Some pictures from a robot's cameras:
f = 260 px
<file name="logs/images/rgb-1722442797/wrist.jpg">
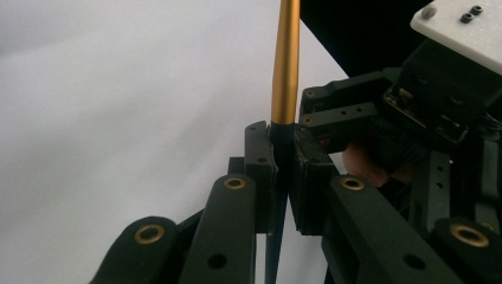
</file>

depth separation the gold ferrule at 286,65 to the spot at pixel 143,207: 78 millimeters
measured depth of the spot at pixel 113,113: 175 millimeters
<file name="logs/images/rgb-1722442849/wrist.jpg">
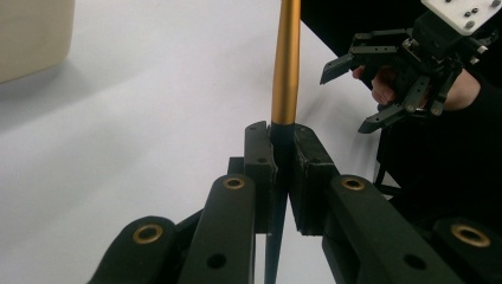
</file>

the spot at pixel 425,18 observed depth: 243 millimeters
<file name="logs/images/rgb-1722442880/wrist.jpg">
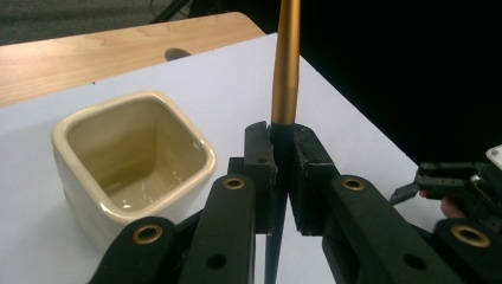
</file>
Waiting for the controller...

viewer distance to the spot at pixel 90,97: 288 millimeters
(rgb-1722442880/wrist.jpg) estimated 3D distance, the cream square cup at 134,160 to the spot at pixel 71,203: 62 millimeters
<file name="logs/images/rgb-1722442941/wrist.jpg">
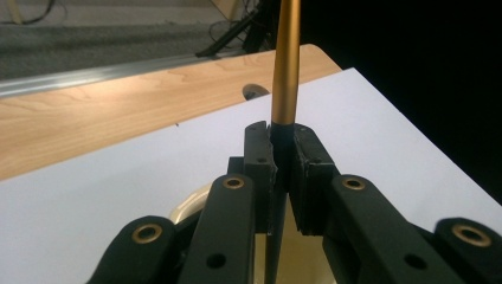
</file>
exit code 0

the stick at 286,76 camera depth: 87 millimeters
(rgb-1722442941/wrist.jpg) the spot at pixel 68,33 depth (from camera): 1215 millimeters
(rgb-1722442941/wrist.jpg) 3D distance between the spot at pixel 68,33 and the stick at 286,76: 1517 millimeters
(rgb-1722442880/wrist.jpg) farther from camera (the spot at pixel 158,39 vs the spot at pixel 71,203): The spot at pixel 158,39
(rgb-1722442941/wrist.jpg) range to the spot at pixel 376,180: 346 millimeters
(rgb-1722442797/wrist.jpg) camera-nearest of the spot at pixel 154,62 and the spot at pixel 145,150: The spot at pixel 145,150
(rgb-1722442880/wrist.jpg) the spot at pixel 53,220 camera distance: 213 millimeters
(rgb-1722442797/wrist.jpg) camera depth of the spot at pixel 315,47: 438 millimeters
